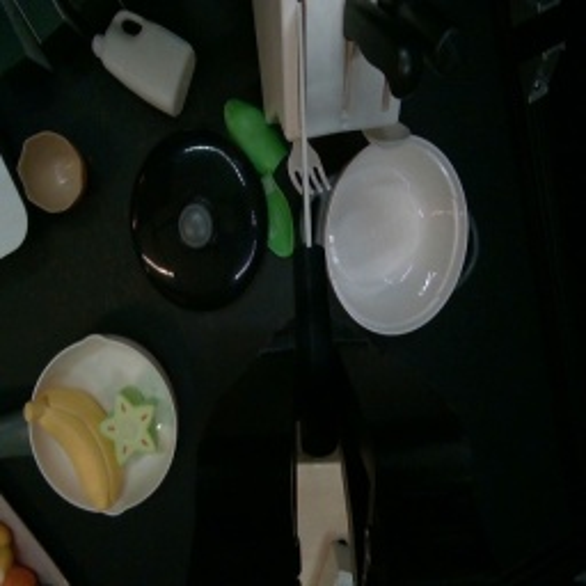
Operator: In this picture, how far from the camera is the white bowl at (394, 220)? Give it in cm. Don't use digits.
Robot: Thirty-two centimetres.
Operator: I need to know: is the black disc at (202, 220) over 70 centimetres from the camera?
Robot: No.
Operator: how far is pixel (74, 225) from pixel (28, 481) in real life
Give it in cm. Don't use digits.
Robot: Eighteen centimetres.
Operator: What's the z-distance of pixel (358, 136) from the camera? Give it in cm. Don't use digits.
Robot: Thirty-one centimetres.
